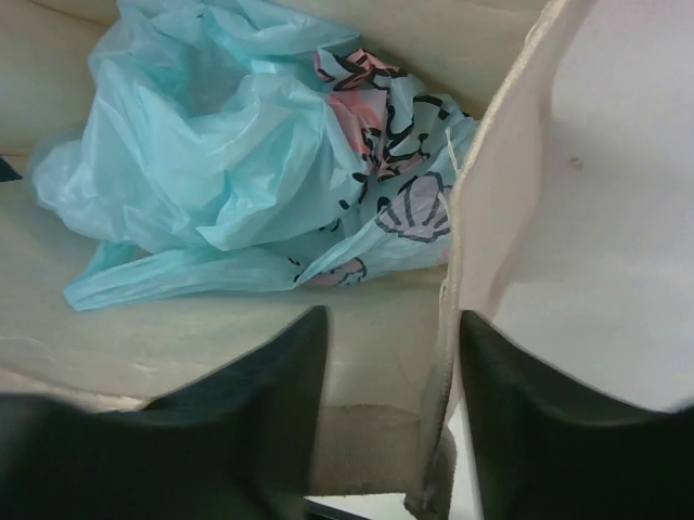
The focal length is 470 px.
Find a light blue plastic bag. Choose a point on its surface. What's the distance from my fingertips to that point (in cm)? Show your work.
Where the fingertips would meet: pixel (391, 317), depth ≈ 14.9 cm
Light blue plastic bag: pixel (256, 165), depth ≈ 20.6 cm
Forward = object depth - fingertip depth = 20.6 - 14.9 = 5.7 cm
Right of the fingertips ≈ -6.0 cm
Down from the fingertips ≈ -6.0 cm
Total distance = sqrt(forward^2 + right^2 + down^2) = sqrt(5.7^2 + (-6.0)^2 + (-6.0)^2) = 10.2 cm
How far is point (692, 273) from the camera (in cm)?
33.3
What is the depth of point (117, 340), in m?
0.215
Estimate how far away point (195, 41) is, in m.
0.224
